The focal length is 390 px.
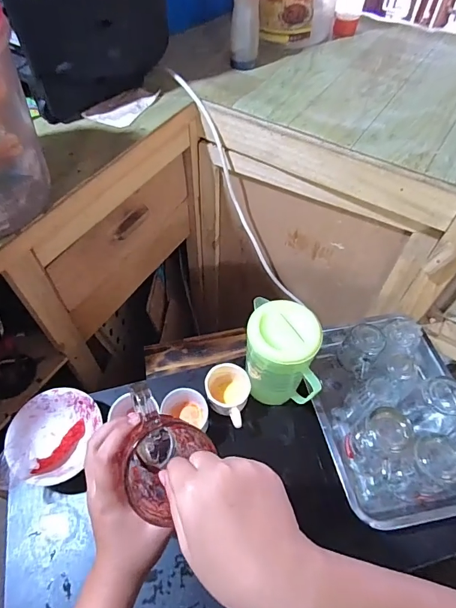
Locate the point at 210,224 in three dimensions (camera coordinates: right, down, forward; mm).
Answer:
(-48, -206, 1000)

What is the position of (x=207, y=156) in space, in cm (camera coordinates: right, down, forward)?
(-4.6, -32.6, 84.5)

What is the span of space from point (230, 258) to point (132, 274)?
300mm

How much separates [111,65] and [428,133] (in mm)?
606

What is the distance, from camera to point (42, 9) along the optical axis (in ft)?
1.907

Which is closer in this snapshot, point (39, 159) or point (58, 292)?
point (39, 159)

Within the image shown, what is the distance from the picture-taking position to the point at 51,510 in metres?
0.623

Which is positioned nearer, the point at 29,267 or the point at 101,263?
the point at 29,267

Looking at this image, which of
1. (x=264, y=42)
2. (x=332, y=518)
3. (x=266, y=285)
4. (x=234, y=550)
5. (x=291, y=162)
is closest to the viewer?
(x=234, y=550)

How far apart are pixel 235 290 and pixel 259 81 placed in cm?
54.4

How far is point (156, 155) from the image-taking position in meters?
0.749

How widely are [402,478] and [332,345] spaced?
25.5cm

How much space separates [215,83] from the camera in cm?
78.9

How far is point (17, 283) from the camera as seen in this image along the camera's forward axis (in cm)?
59.8

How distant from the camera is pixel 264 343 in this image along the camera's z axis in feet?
1.946

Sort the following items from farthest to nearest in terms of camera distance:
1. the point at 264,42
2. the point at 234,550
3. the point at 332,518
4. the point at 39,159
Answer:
the point at 264,42
the point at 332,518
the point at 39,159
the point at 234,550

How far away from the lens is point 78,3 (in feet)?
2.021

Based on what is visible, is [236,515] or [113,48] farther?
[113,48]

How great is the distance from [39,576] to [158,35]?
965 millimetres

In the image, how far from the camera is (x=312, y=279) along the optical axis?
967 mm

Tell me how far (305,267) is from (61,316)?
565 mm

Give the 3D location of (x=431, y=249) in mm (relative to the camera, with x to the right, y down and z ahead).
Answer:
(364, -99, 720)

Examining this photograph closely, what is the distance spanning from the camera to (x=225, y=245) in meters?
1.040
